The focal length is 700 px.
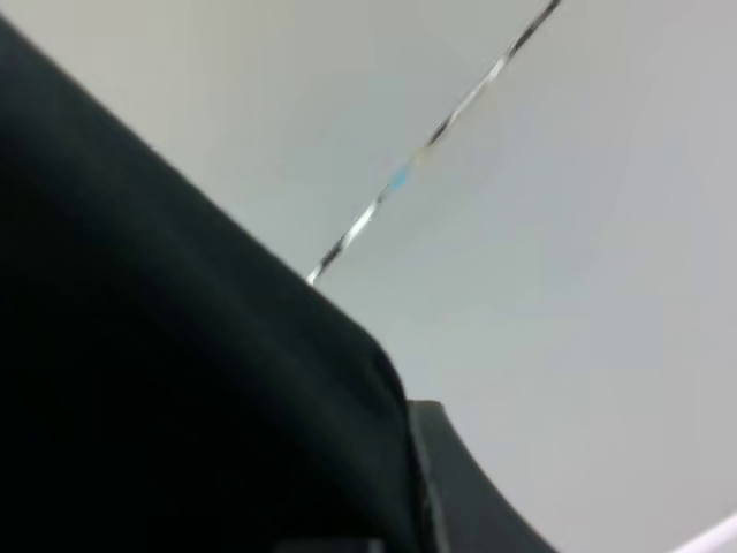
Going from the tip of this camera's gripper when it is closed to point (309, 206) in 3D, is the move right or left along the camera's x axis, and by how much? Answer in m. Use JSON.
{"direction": "left", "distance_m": 0.047}

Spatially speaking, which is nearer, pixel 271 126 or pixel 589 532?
pixel 271 126

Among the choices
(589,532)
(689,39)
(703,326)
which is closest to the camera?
(689,39)

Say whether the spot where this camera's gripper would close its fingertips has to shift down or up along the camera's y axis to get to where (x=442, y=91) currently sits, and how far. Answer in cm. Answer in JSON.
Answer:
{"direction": "up", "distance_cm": 15.0}

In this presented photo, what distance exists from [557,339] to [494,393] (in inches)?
2.72

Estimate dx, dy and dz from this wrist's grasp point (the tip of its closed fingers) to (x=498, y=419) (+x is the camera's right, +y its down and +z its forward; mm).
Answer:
(100, 85, 447)

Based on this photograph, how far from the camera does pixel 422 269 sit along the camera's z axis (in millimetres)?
518

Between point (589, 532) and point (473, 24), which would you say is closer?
point (473, 24)

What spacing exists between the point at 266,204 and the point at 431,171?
0.123 metres

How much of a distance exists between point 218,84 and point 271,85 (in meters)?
0.036

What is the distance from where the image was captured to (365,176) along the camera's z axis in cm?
48.9

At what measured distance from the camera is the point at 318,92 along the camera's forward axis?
466mm

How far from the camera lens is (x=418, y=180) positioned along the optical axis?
19.14 inches

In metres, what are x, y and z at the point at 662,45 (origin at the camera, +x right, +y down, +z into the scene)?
(0.174, -0.138, 0.422)

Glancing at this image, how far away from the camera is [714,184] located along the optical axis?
45.5 centimetres

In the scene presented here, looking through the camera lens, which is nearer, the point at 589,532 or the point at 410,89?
the point at 410,89

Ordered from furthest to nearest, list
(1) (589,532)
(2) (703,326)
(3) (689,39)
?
(1) (589,532), (2) (703,326), (3) (689,39)

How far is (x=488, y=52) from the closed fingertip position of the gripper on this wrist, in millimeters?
370

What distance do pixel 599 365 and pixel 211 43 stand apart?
1.178 feet

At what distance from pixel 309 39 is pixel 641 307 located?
0.294 m

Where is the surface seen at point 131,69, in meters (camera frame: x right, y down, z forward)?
(-0.161, -0.140, 0.477)

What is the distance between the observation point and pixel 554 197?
0.476 m

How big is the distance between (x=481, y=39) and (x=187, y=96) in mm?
200

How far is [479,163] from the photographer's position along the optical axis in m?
0.474

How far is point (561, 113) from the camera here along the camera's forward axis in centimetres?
45.0

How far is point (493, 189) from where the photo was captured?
18.92 inches

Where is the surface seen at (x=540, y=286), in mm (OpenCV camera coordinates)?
(123, 6, 508)
